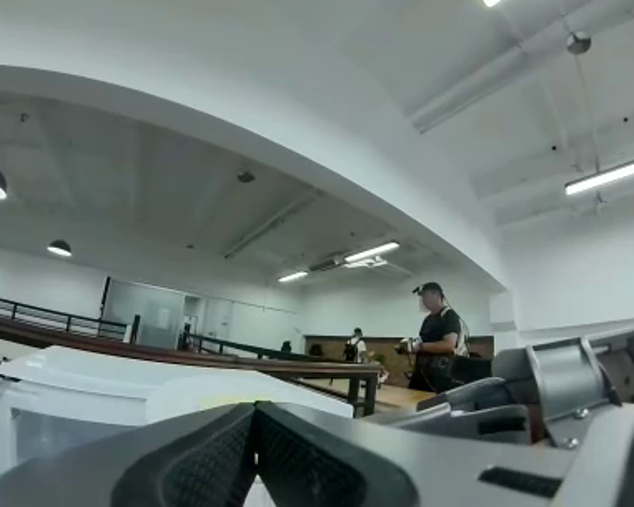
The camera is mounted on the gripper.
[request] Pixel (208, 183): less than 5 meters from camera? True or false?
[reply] true
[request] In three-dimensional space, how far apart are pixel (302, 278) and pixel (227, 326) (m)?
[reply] 2.1 meters
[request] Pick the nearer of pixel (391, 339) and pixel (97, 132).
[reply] pixel (97, 132)
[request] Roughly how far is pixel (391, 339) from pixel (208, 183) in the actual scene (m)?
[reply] 4.3 meters
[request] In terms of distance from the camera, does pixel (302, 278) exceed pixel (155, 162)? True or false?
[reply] true
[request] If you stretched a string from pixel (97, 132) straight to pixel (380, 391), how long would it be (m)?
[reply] 4.2 meters
